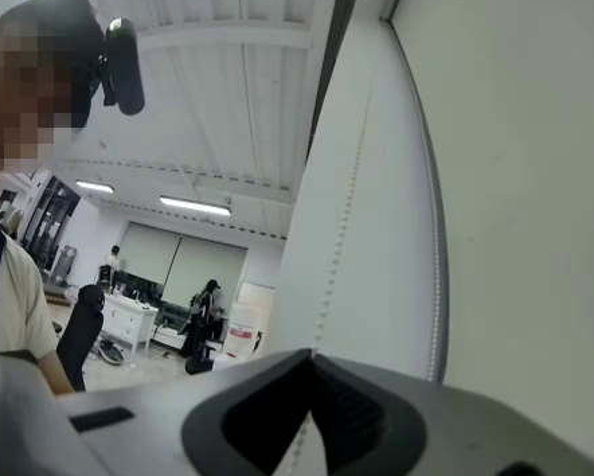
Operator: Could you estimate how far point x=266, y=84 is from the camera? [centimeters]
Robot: Roughly 132.9 centimeters.
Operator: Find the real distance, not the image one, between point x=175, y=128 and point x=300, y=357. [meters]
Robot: Close to 2.529 meters.
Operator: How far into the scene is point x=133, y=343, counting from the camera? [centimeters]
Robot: About 256.0 centimeters from the camera.
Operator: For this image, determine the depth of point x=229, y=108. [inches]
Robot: Depth: 62.4 inches.
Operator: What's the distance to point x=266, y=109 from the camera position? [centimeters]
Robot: 154.7 centimeters from the camera.
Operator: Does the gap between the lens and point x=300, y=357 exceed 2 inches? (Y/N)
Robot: Y.
